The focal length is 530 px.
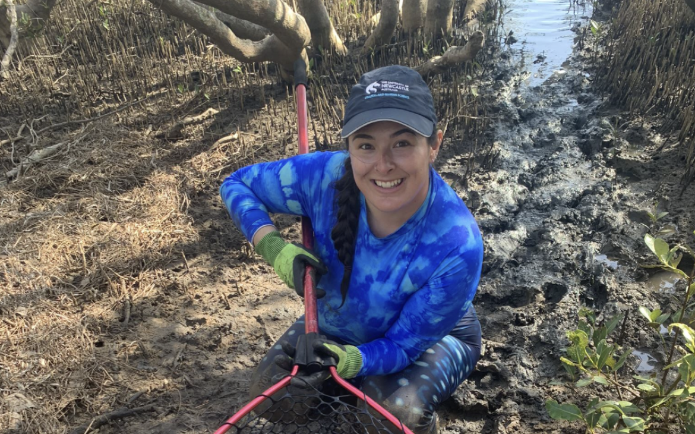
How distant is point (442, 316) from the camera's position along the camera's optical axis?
6.19 feet

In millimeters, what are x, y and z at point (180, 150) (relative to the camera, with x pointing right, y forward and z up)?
(-1331, 4246, 529)

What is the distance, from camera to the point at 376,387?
2.05m

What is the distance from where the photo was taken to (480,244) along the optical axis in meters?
1.93

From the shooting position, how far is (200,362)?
272 cm

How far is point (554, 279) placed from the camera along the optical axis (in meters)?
3.05

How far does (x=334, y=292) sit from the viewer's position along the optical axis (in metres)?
2.19

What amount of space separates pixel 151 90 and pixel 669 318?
4623mm

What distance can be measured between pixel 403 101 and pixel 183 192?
2.45m

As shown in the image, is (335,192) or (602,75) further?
(602,75)

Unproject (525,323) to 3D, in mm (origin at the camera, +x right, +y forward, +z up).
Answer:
(942, 2816, -565)

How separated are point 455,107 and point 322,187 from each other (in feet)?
9.60

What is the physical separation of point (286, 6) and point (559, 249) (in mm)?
2780

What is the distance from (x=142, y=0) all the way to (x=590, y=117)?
525 centimetres

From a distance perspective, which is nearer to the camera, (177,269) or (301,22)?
(177,269)

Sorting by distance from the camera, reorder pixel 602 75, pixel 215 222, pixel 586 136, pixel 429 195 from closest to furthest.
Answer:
1. pixel 429 195
2. pixel 215 222
3. pixel 586 136
4. pixel 602 75

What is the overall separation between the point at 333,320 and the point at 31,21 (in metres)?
5.06

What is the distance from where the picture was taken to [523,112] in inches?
190

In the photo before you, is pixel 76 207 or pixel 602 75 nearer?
pixel 76 207

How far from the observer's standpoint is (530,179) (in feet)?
13.1

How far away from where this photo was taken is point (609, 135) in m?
4.28

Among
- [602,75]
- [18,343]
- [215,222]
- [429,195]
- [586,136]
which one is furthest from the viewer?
[602,75]

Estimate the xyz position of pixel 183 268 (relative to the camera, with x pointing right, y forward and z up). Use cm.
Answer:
(-102, 331, -32)
